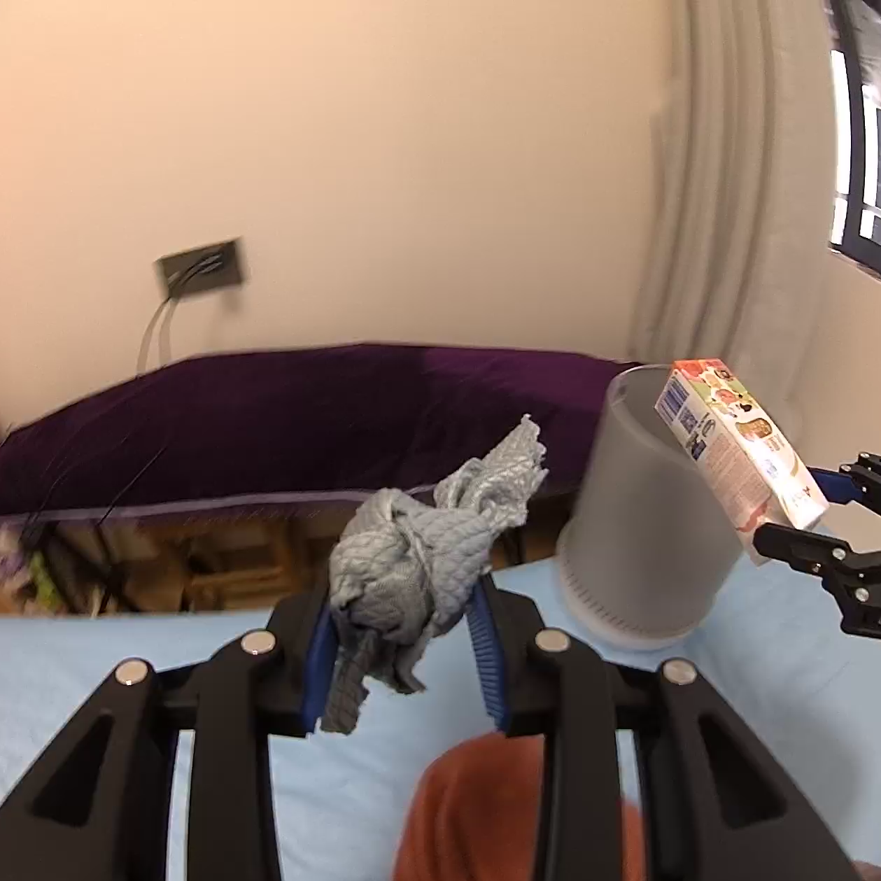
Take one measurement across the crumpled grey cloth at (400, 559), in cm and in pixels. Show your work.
True size ≈ 3.6 cm
Opposite edges: (345, 526), (469, 601)
Apparent size = √((469 - 345)² + (601 - 526)²) = 145 px
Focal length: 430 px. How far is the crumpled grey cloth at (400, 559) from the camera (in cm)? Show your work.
Distance from the camera = focal length × true size / apparent size = 430 × 3.6 / 145 = 10.7 cm
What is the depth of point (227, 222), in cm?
65.9
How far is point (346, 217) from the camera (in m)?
0.699
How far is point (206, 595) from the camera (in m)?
0.970
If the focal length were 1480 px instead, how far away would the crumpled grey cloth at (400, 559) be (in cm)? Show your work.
Distance from the camera = focal length × true size / apparent size = 1480 × 3.6 / 145 = 36.7 cm
